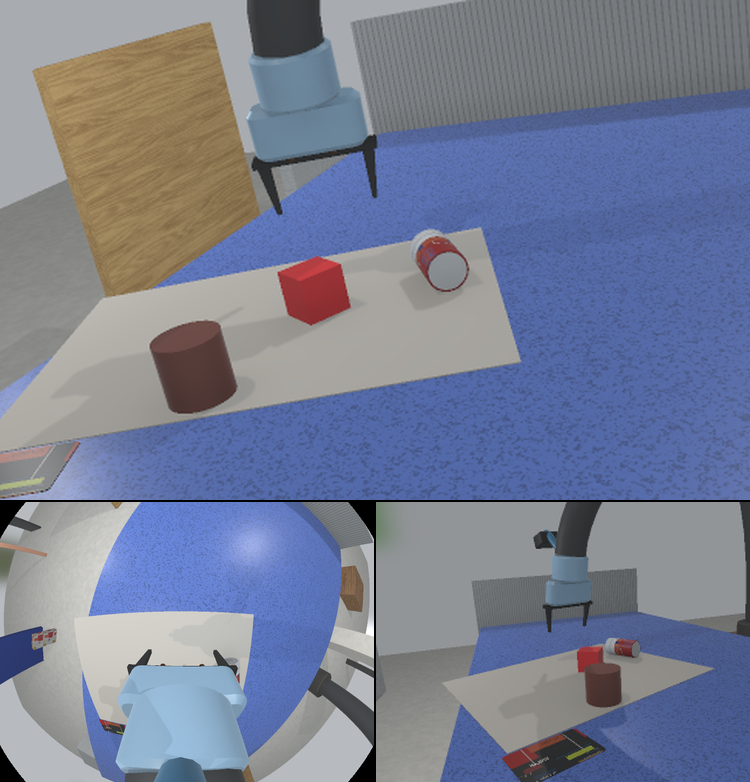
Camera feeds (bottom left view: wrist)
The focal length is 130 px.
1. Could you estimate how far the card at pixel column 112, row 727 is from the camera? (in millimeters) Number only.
280
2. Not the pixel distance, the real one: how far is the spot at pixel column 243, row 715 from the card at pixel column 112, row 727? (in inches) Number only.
13.9
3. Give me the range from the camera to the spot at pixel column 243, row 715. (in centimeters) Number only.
27.2
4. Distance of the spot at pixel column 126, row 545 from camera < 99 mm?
no
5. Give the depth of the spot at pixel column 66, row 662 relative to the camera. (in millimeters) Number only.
1127
